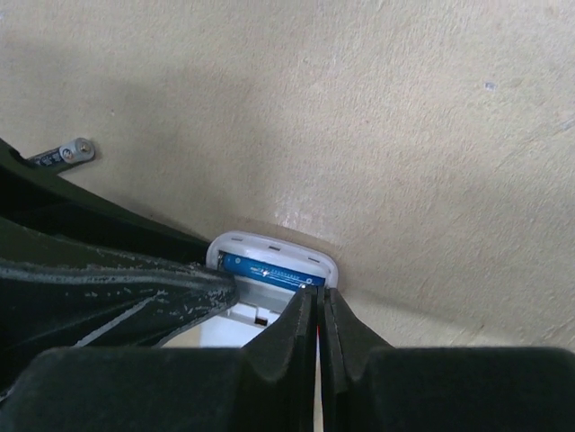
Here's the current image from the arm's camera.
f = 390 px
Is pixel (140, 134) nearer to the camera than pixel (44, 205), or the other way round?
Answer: Pixel (44, 205).
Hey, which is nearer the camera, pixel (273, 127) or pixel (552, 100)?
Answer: Pixel (552, 100).
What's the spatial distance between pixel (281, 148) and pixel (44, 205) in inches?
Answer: 3.2 inches.
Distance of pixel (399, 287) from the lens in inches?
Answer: 6.1 inches.
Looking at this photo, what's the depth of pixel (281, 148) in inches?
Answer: 6.1 inches.
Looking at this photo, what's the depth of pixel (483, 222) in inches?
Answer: 5.3 inches.
